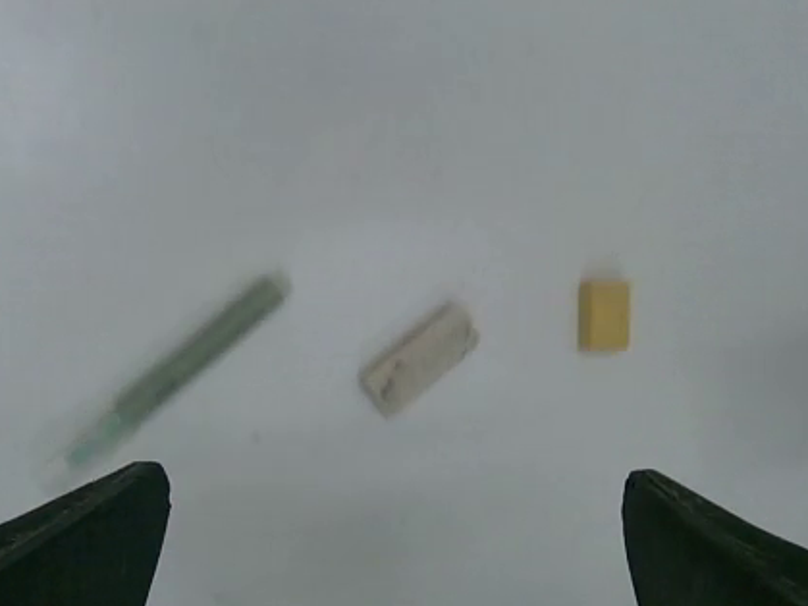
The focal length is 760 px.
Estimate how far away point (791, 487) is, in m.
0.449
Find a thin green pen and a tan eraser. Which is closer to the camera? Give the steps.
Thin green pen: pixel (178, 373), depth ≈ 30.0 cm
Tan eraser: pixel (604, 315), depth ≈ 36.9 cm
Compare the depths: 30.0 < 36.9
Answer: thin green pen
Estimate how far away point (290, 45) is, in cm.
30.5
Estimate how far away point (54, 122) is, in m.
0.274
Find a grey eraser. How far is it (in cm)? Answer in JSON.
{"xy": [421, 356], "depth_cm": 33.7}
